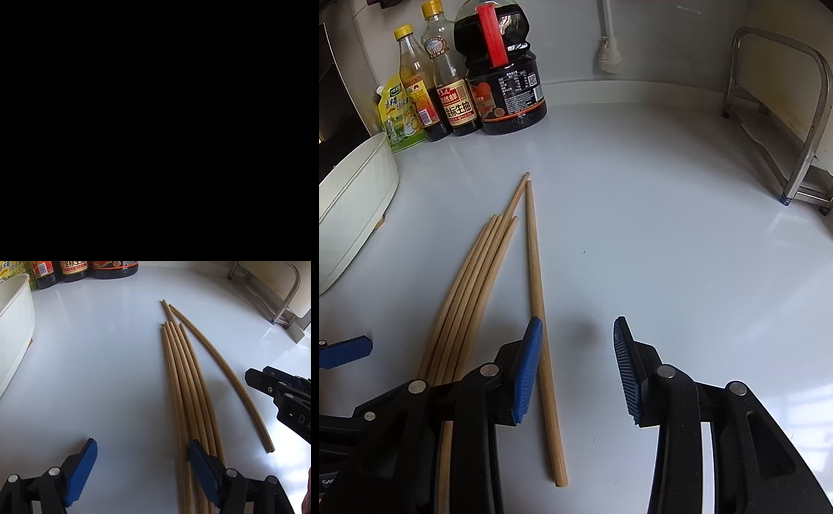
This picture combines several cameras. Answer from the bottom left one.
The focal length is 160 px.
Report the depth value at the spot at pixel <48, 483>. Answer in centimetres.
Depth: 5.3 centimetres.

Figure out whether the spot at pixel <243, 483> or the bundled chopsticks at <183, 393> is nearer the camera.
The spot at pixel <243, 483> sits closer.

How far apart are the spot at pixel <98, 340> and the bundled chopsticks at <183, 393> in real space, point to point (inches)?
Looks like 4.4 inches.

